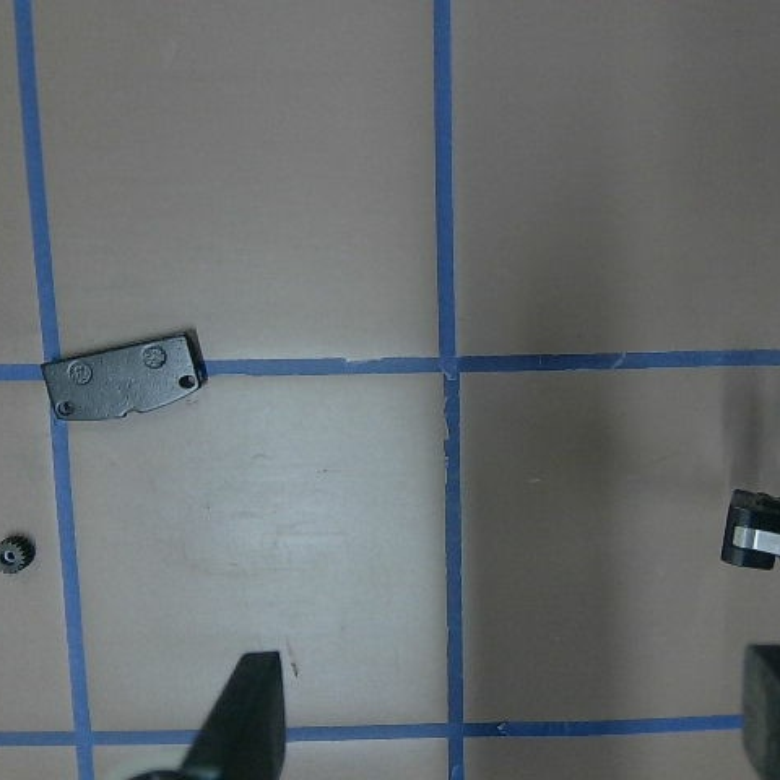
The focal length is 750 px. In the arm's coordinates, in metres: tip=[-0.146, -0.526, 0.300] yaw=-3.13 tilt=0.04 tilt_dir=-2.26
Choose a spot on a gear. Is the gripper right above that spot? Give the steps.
Gear: pixel (13, 553)
Where the gripper would land: (461, 444)
Error right in the image ≈ -0.276 m
Error up in the image ≈ -0.061 m
Image right, in the arm's axes = (cos(yaw), sin(yaw)) = (cos(-3.13), sin(-3.13)) = (-1.000, -0.012)
Image up, in the arm's axes = (-sin(yaw), cos(yaw)) = (0.012, -1.000)
Move = error right × image right + error up × image up = -0.276 × (-1.000, -0.012) + (-0.061) × (0.012, -1.000) = (0.275, 0.064) m
Goal = tip + move = (-0.146, -0.526) + (0.275, 0.064) = (0.129, -0.462) m
Distance to move = √(0.275² + 0.064²) = 0.282 m
Lined up (within 0.02 m)? 0.282 ≥ 0.02, so no
